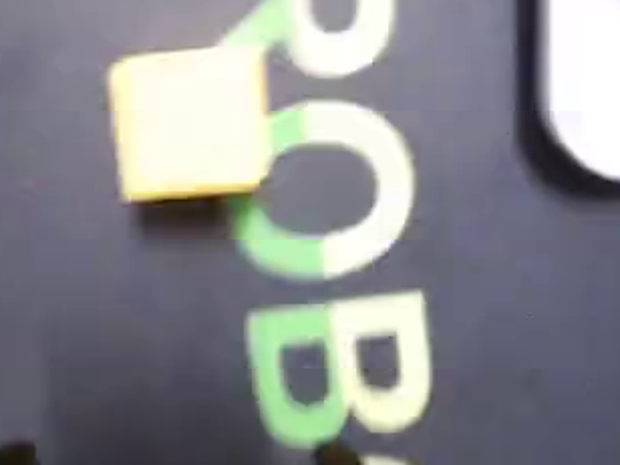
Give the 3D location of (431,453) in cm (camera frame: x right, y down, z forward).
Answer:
(2.6, 4.8, 16.1)

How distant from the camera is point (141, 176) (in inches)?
4.72

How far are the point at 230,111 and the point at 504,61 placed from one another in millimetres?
59

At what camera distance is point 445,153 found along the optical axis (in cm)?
14.6

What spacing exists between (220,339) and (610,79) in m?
0.093

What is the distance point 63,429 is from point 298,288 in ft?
0.198

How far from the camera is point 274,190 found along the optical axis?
144 mm

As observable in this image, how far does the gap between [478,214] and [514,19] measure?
0.130ft

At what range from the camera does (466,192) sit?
148 millimetres

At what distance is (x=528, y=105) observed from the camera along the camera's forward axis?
5.75 inches

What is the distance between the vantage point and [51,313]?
144mm

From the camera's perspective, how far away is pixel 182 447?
156 mm

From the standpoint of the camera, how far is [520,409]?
160 millimetres

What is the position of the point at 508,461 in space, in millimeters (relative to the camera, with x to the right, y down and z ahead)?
(43, 50, 163)

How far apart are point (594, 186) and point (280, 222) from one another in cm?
6.4

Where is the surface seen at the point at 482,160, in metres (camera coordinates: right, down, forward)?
(0.035, -0.015, 0.147)

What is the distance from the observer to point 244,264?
0.147 metres

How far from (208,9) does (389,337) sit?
0.257 feet
